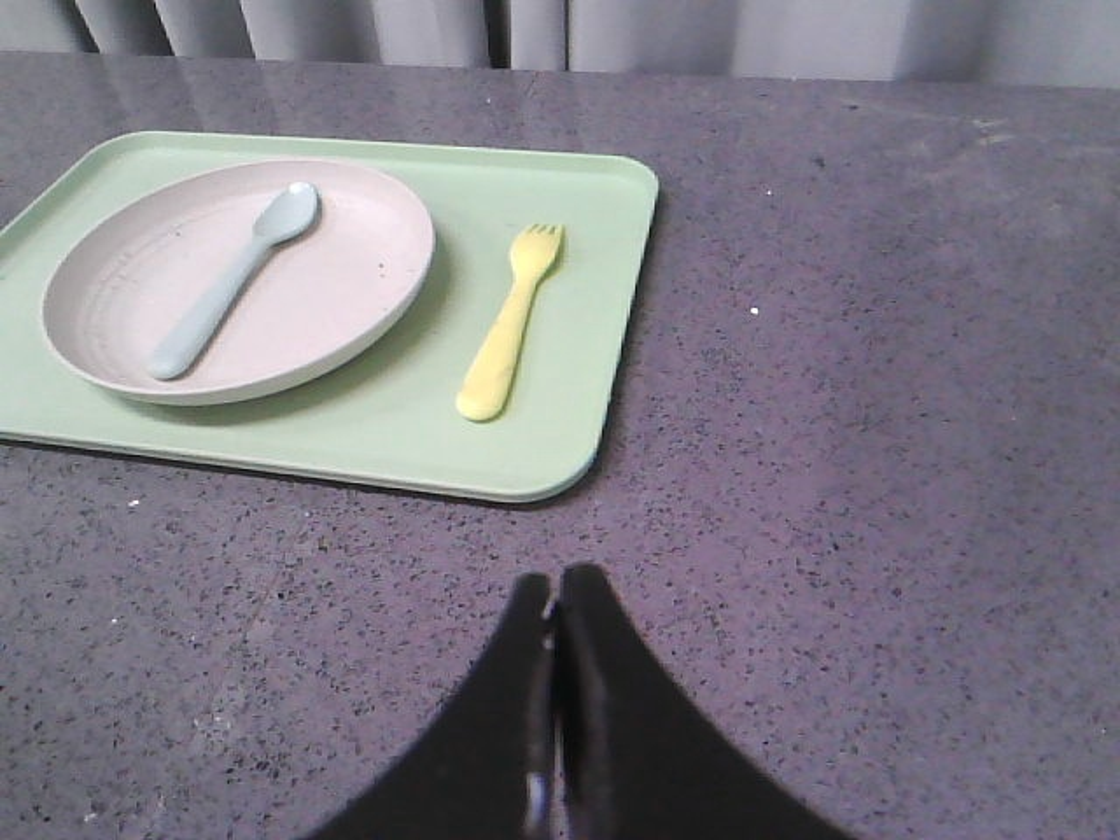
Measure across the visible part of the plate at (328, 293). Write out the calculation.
Physical size ≈ 19.3 cm
Edge pixels: (49, 346), (429, 219)
Apparent size = sqrt((429 - 49)^2 + (346 - 219)^2) = 401 px
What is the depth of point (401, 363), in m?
0.425
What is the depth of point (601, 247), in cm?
48.0
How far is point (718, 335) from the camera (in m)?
0.427
